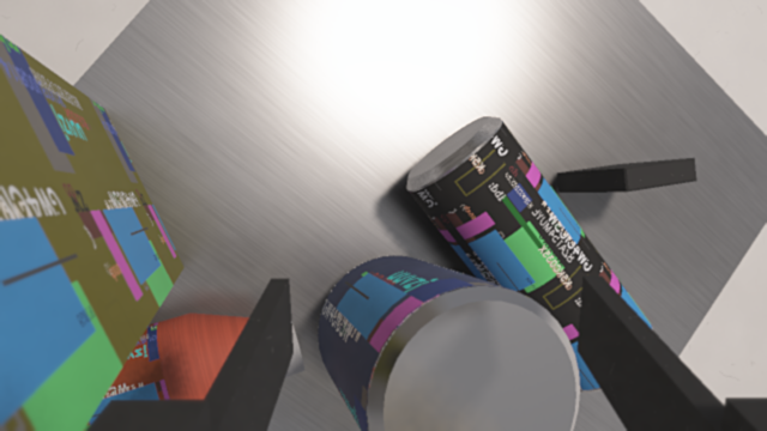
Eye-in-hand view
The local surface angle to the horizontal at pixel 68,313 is 90 degrees.
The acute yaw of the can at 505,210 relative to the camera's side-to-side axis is 50 degrees.
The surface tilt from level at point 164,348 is 43 degrees.
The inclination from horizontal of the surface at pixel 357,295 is 90 degrees.
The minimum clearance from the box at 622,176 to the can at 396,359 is 7.8 centimetres.
